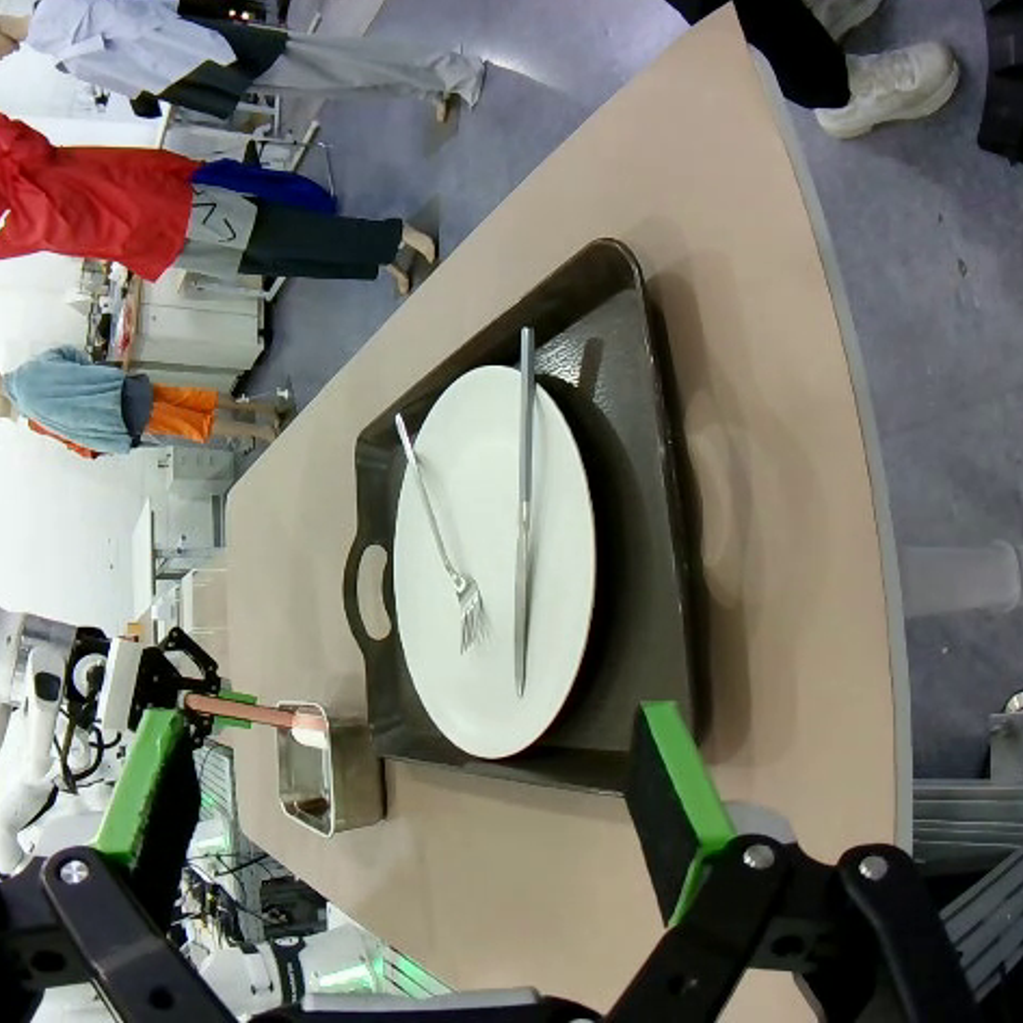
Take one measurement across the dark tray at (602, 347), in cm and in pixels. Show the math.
True span ≈ 29.0 cm
Edges: (496, 321), (533, 782)
Span in pixels = sqrt((533 - 496)^2 + (782 - 321)^2) = 462 px
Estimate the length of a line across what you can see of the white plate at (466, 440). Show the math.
True span ≈ 25.5 cm
Edges: (493, 368), (493, 758)
Span in pixels = 758 - 368 = 390 px
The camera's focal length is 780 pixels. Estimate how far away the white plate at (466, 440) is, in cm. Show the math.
Distance = focal length * true span / span in pixels = 780 * 25.5 / 390 = 51.0 cm
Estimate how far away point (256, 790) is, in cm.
113.8
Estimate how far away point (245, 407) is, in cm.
358.7
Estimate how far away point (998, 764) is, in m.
0.854
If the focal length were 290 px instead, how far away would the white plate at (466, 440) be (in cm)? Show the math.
Distance = focal length * true span / span in pixels = 290 * 25.5 / 390 = 19.0 cm
